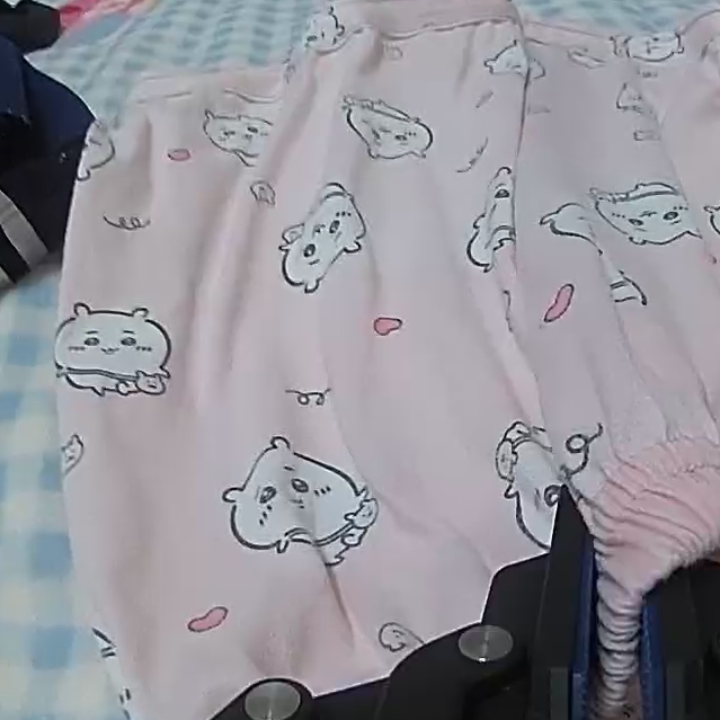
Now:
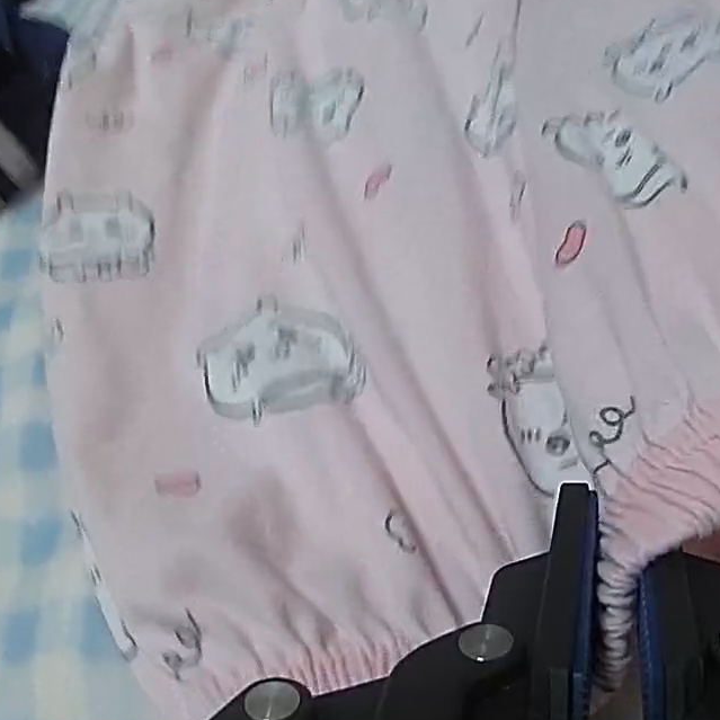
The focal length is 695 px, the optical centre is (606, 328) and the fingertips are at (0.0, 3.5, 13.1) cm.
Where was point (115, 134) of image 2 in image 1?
[131, 231]
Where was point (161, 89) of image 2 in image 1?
[177, 188]
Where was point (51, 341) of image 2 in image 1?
[64, 455]
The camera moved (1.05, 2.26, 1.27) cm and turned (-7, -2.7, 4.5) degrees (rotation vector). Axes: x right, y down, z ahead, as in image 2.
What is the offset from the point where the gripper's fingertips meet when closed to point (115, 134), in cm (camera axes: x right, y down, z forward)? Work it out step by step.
Match in image 1: (131, 231)
Lens distortion: too large to triangulate
Depth: about 18.5 cm
Right of the camera: about -16.6 cm
Down from the camera: about -6.5 cm
From the fingertips = (right, down, depth) - fingertips = (-16.6, -6.5, 18.5) - (0.0, 3.5, 13.1) = (-16.6, -10.0, 5.4) cm
Between the fingers? no
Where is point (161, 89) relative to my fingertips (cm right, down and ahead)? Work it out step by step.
Match in image 1: (177, 188)
Lens distortion: too large to triangulate
Depth: about 20.5 cm
Right of the camera: about -16.3 cm
Down from the camera: about -8.7 cm
From the fingertips = (right, down, depth) - fingertips = (-16.3, -8.7, 20.5) - (0.0, 3.5, 13.1) = (-16.3, -12.2, 7.4) cm
Between the fingers? no
